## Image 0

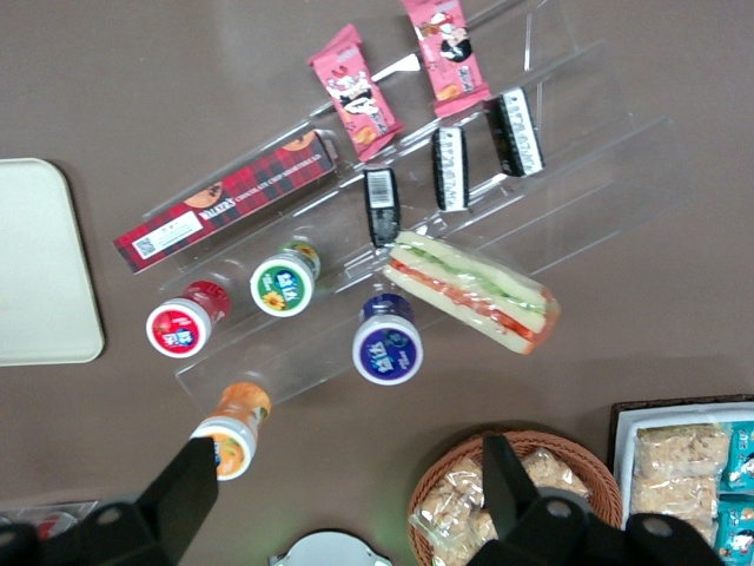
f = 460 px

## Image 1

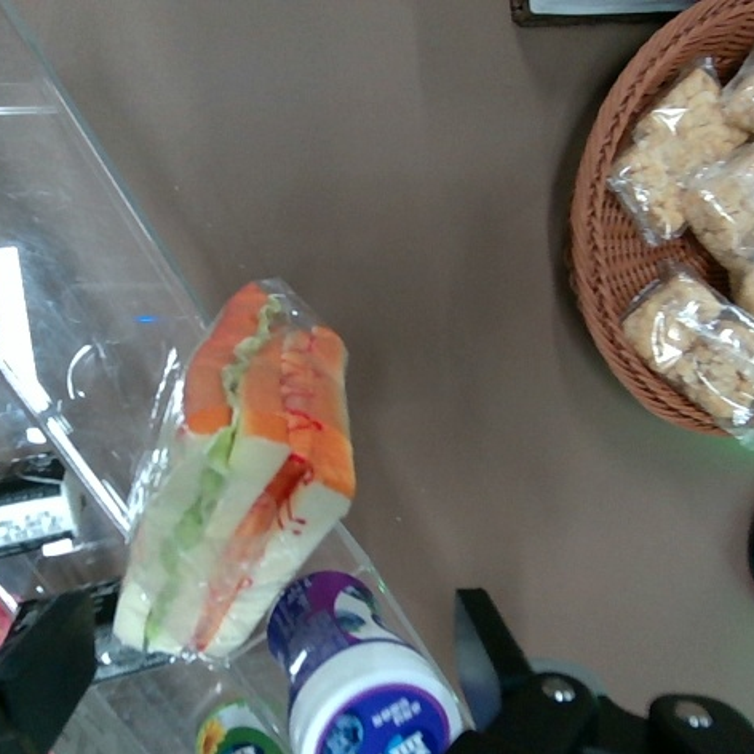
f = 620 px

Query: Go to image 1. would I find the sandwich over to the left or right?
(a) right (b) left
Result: b
